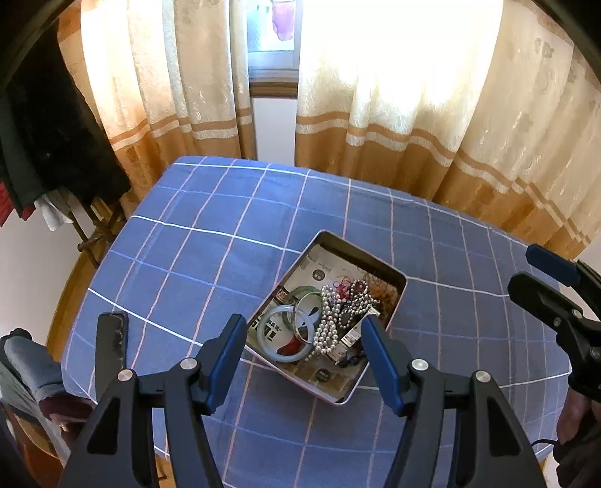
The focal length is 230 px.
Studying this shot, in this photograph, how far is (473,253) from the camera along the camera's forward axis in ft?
1.272

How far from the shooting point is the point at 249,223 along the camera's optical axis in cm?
39.1

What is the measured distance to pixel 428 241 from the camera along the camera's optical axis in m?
0.395

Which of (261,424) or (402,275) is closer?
(261,424)

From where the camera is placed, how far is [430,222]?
1.376 feet

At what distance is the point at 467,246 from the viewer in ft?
1.300

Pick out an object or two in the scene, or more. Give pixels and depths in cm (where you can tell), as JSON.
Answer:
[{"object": "pearl necklace", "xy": [328, 323]}, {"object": "pale jade bangle", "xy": [280, 338]}, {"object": "silver bangle", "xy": [307, 320]}, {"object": "pink metal tin", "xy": [333, 264], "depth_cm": 35.8}, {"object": "blue checked tablecloth", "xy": [210, 263], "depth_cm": 34.6}]

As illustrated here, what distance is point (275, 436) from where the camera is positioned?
223mm

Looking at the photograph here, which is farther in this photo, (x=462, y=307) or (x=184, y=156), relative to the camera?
(x=184, y=156)

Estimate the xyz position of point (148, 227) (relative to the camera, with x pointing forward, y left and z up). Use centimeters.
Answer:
(37.9, 30.4, 6.2)

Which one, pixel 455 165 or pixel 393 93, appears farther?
pixel 455 165

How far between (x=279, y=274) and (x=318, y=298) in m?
0.069

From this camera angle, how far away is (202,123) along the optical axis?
61.4 cm

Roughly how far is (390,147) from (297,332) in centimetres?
65.6

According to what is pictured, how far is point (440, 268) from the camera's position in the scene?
1.204ft

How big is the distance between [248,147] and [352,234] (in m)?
0.633

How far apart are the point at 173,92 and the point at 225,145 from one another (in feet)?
0.955

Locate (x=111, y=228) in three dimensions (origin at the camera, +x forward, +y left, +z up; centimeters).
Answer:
(106.6, 119.2, 18.8)
